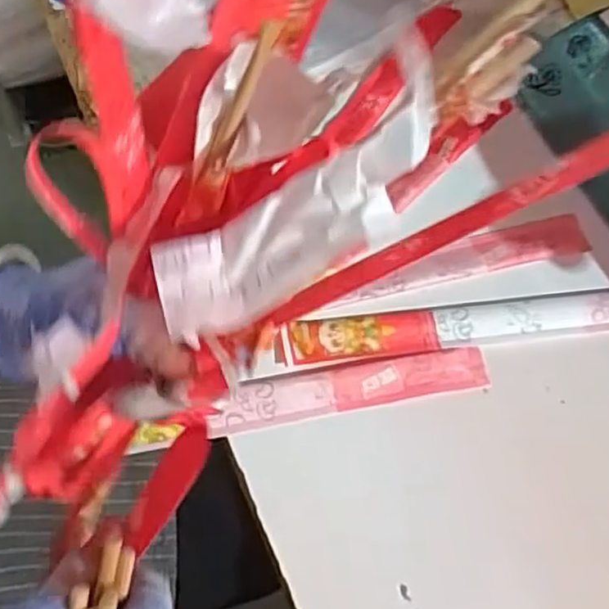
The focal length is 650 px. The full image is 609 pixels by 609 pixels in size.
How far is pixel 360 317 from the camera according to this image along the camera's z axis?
18.93 inches

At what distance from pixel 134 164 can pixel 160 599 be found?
161mm

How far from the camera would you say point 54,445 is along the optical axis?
0.258 metres

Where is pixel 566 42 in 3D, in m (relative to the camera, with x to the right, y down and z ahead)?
(0.186, -0.197, 0.501)

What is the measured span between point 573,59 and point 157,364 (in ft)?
1.355

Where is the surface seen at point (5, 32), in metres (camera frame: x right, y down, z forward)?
(-0.319, -0.287, 0.611)

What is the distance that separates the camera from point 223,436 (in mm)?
446

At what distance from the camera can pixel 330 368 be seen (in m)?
0.468

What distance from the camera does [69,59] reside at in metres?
0.489

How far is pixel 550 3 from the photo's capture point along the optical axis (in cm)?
59.6

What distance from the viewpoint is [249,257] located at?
204mm

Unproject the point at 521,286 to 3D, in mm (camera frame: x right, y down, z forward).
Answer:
(147, -20, 519)

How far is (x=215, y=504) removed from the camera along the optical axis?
457mm

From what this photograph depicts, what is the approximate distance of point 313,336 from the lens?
1.542 ft

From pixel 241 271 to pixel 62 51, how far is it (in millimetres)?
392

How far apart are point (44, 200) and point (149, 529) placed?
0.442ft
